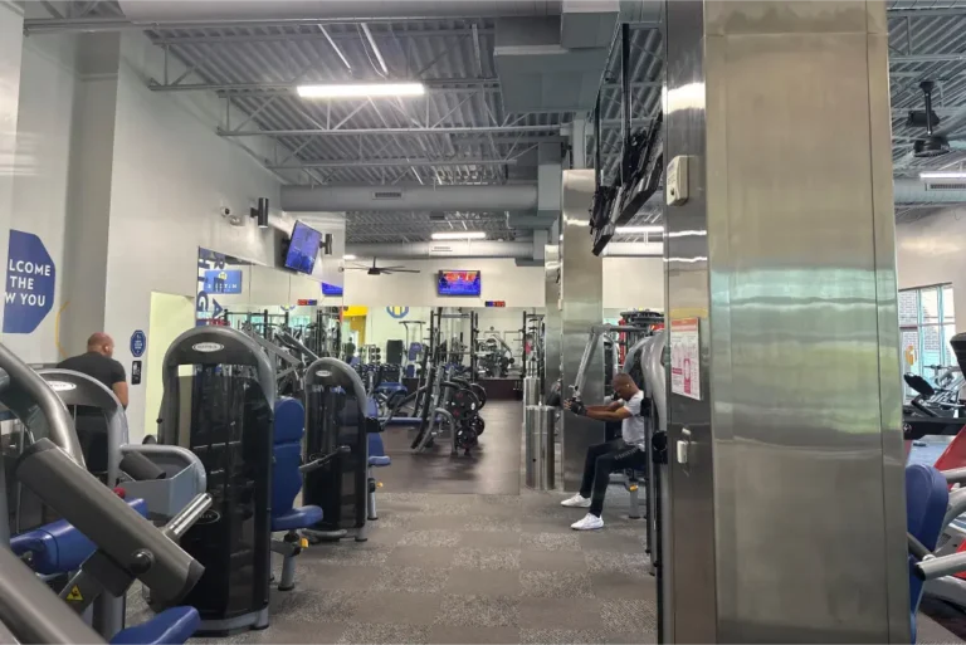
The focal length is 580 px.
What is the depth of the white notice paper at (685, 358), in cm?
171.2
